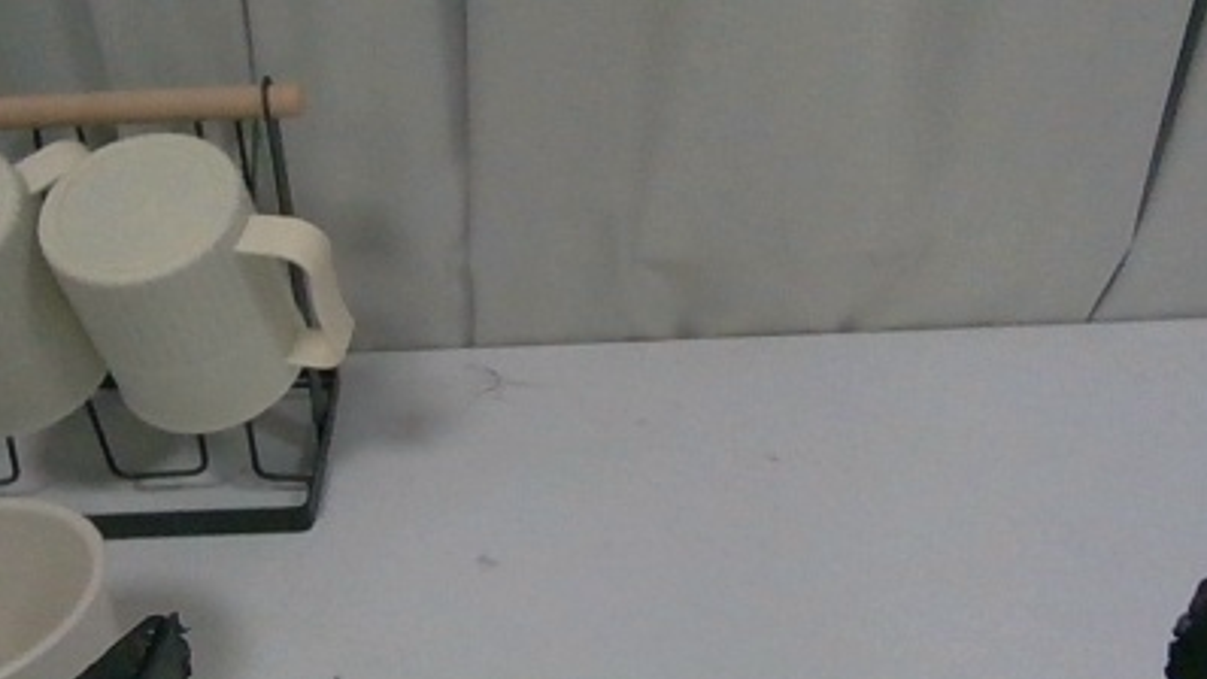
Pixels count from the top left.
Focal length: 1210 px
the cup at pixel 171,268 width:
3.3 in
